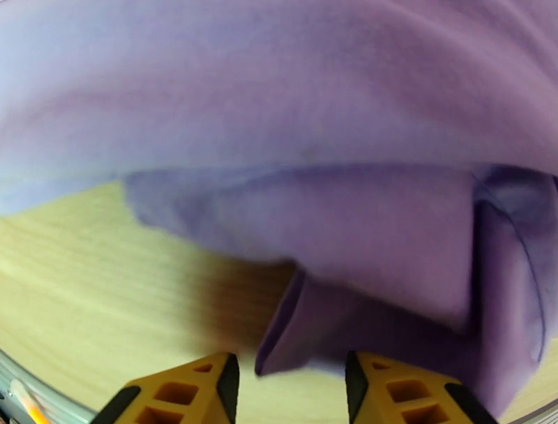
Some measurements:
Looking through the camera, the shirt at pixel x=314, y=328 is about 80 mm away.
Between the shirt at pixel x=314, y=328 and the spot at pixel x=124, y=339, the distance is 77 mm.
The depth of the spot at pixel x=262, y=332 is 91 mm.
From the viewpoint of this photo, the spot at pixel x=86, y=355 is 102 mm away.
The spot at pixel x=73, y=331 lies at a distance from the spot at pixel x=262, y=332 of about 91 mm.
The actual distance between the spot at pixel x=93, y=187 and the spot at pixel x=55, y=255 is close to 39 mm.
